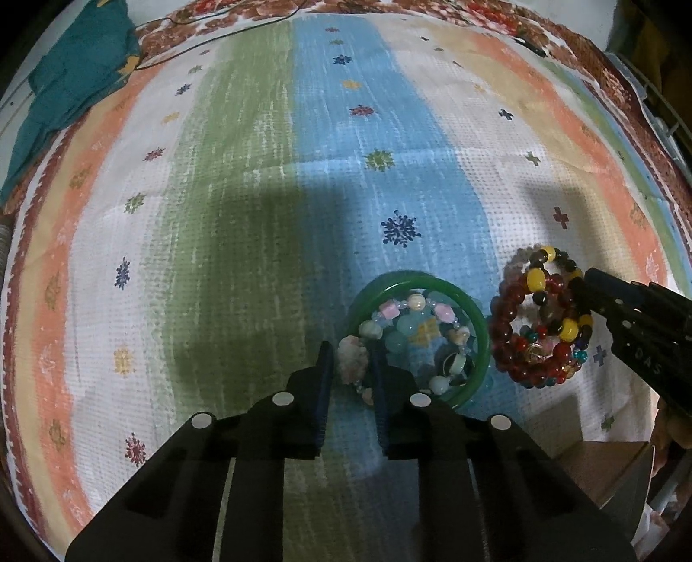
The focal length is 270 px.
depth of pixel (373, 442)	11.6 centimetres
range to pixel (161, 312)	12.8 centimetres
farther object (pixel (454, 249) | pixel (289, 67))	pixel (289, 67)
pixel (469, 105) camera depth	19.4 centimetres
